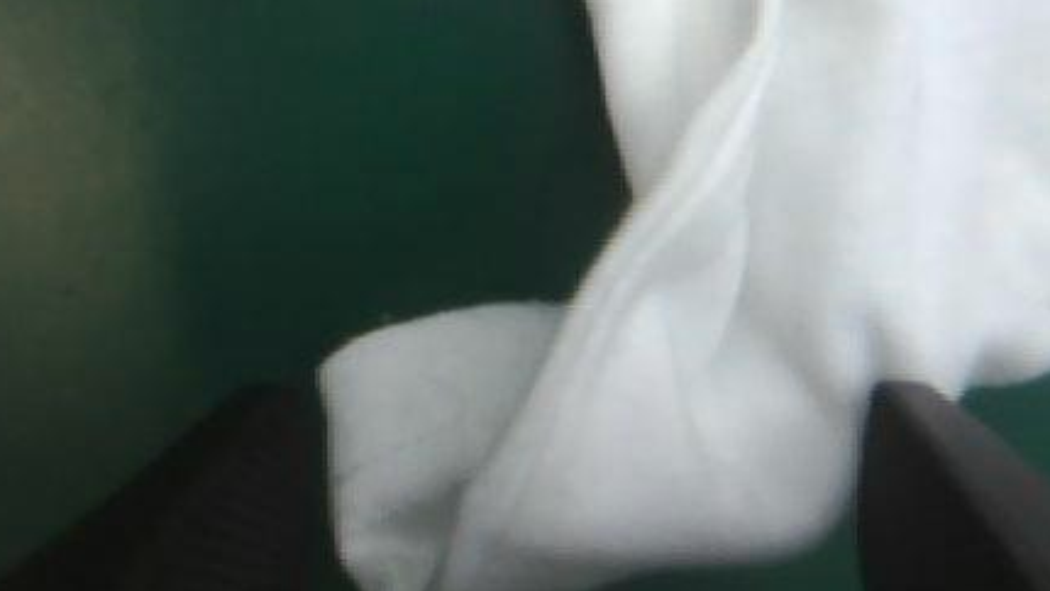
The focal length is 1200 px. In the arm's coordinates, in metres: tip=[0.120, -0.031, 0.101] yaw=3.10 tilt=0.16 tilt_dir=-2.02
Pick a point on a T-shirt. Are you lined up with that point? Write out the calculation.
T-shirt: at (616, 460)
Where the gripper would land: (599, 469)
Error right in the image ≈ 0.001 m
Error up in the image ≈ 0.003 m
Image right, in the arm's axes = (cos(yaw), sin(yaw)) = (cos(3.10), sin(3.10)) = (-0.999, 0.042)
Image up, in the arm's axes = (-sin(yaw), cos(yaw)) = (-0.042, -0.999)
Move = error right × image right + error up × image up = 0.001 × (-0.999, 0.042) + 0.003 × (-0.042, -0.999) = (-0.001, -0.003) m
New position = tip + move = (0.120, -0.031) + (-0.001, -0.003) = (0.119, -0.034) m
Length of the move = √((-0.001)² + (-0.003)²) = 0.003 m
Lined up (within 0.02 m)? 0.003 < 0.02, so yes
